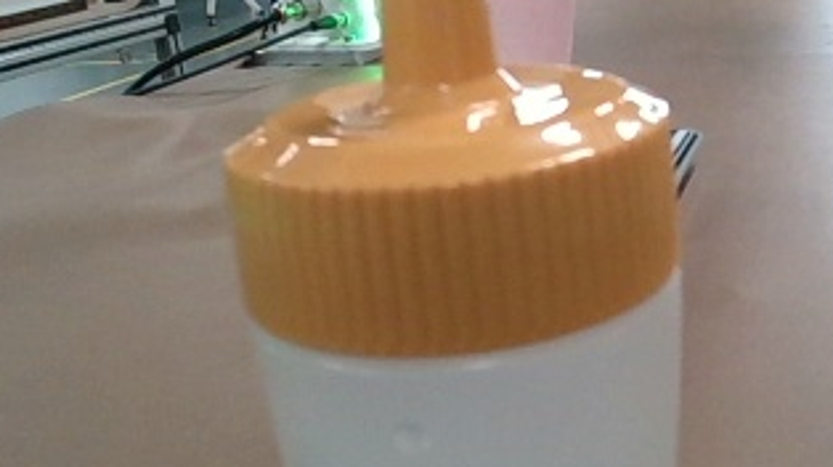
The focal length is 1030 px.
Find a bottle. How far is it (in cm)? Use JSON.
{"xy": [460, 274], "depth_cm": 10.0}
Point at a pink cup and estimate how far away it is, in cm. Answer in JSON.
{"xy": [529, 9], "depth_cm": 57.9}
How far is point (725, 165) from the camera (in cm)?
64.2
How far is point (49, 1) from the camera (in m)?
1.894
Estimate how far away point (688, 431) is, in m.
0.348
